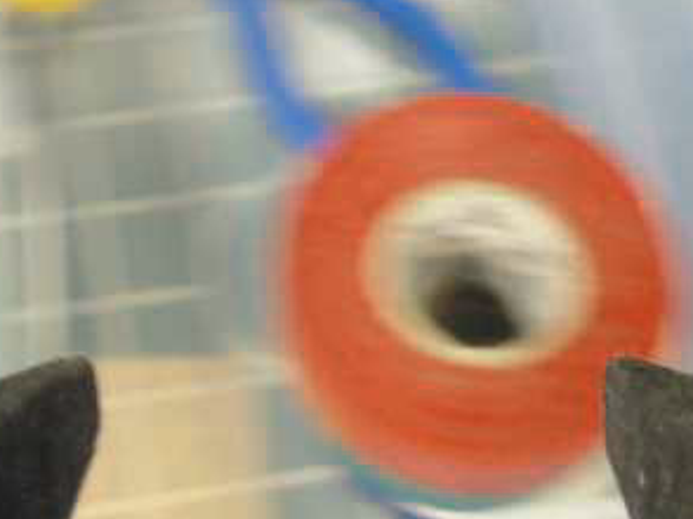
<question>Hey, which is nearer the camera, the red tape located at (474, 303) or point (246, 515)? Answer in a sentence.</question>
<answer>Of the two, the red tape located at (474, 303) and point (246, 515), the one nearest the camera is the red tape located at (474, 303).</answer>
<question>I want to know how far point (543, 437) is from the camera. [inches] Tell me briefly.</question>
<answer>Point (543, 437) is at a depth of 10.8 in.</answer>
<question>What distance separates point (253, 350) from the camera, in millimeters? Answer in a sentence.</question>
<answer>From the viewpoint of this photo, point (253, 350) is 362 mm away.</answer>
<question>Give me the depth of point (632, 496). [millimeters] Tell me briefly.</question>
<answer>Point (632, 496) sits 151 mm from the camera.</answer>
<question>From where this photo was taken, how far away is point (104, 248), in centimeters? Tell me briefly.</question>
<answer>Point (104, 248) appears at a camera distance of 37.2 cm.</answer>
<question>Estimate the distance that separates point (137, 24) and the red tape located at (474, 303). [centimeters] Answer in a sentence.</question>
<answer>Point (137, 24) and the red tape located at (474, 303) are 15.0 cm apart.</answer>
